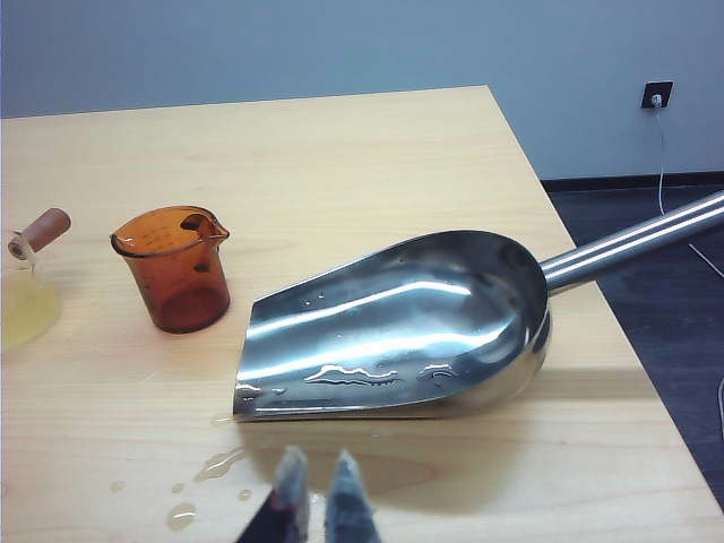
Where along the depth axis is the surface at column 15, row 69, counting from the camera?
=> I'd estimate 1.67m.
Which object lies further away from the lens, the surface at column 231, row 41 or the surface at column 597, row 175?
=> My answer is the surface at column 597, row 175.
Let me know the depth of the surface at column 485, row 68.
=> Roughly 1.70m from the viewpoint.
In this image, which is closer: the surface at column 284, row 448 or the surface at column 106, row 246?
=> Going with the surface at column 284, row 448.
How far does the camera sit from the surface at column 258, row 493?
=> Close to 0.23m.
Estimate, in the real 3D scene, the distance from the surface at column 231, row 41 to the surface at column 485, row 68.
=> The distance is about 0.82m.
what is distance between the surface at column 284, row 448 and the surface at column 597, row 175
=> approx 1.97m
